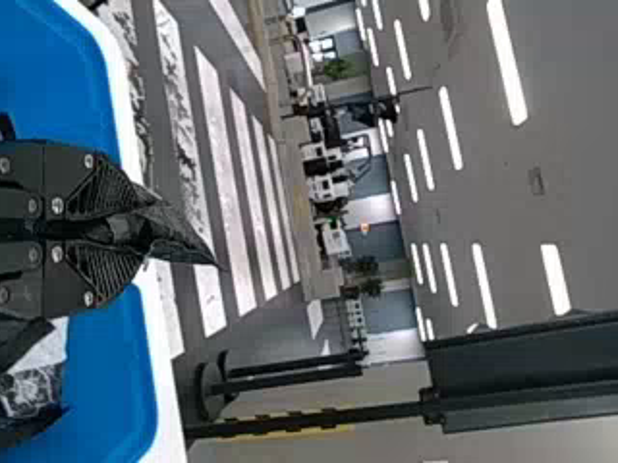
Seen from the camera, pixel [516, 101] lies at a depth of thirteen feet.
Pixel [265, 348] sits twelve feet from the camera.
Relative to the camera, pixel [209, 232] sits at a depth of nine feet.
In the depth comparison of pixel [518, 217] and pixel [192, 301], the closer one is pixel [192, 301].
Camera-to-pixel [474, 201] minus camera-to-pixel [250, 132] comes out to three feet.
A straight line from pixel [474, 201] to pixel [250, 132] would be ten feet long.
